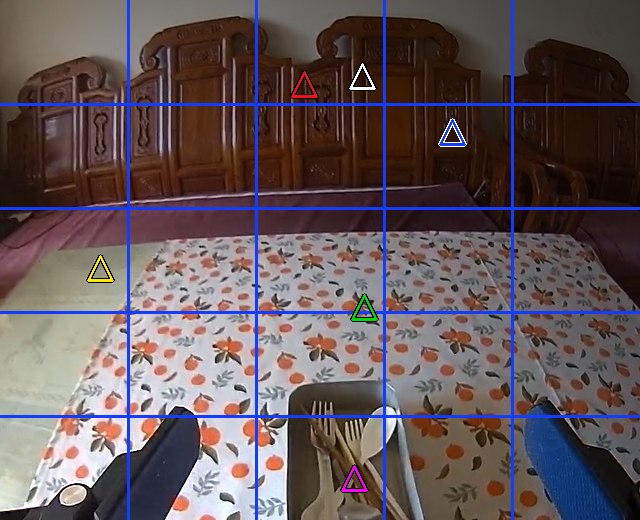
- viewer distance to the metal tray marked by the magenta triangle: 37 centimetres.
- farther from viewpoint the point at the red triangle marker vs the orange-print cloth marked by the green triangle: The point at the red triangle marker.
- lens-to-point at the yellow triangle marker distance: 82 centimetres.
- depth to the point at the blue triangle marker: 141 centimetres.
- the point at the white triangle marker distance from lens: 137 centimetres.
